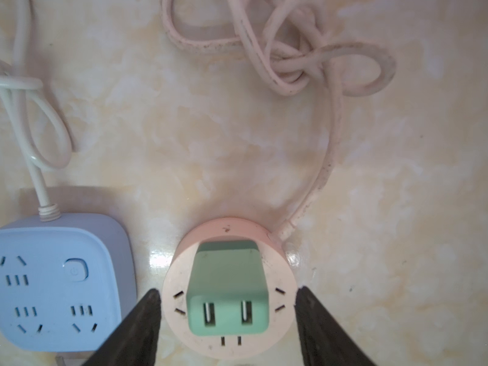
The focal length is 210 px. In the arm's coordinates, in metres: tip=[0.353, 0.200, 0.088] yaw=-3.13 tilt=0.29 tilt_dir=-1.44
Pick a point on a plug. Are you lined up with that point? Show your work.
Plug: at (227, 304)
Going straight down, the gripper lands at: (225, 297)
Gap right in the picture ~ 0.002 m
Gap up in the picture ~ -0.004 m
Picture right, in the arm's axes = (cos(yaw), sin(yaw)) = (cos(-3.13), sin(-3.13)) = (-1.000, -0.012)
Picture up, in the arm's axes = (-sin(yaw), cos(yaw)) = (0.012, -1.000)
Move = gap right * picture right + gap up * picture up = 0.002 * (-1.000, -0.012) + (-0.004) * (0.012, -1.000) = (-0.002, 0.004) m
Goal = tip + move = (0.353, 0.200) + (-0.002, 0.004) = (0.351, 0.204) m
Distance to move = sqrt((-0.002)**2 + 0.004**2) = 0.004 m
Lined up (within 0.02 m)? 0.004 < 0.02, so yes
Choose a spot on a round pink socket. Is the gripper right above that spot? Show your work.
Round pink socket: at (280, 272)
Going straight down, the gripper lands at: (225, 297)
Gap right in the picture ~ 0.038 m
Gap up in the picture ~ -0.016 m, after correcting for the viewing angle (in raw pixels, the point is above the landing spot)
Picture right, in the arm's axes = (cos(yaw), sin(yaw)) = (cos(-3.13), sin(-3.13)) = (-1.000, -0.012)
Picture up, in the arm's axes = (-sin(yaw), cos(yaw)) = (0.012, -1.000)
Move = gap right * picture right + gap up * picture up = 0.038 * (-1.000, -0.012) + (-0.016) * (0.012, -1.000) = (-0.038, 0.016) m
Goal = tip + move = (0.353, 0.200) + (-0.038, 0.016) = (0.315, 0.216) m
Distance to move = sqrt((-0.038)**2 + 0.016**2) = 0.041 m
Lined up (within 0.02 m)? 0.041 >= 0.02, so no
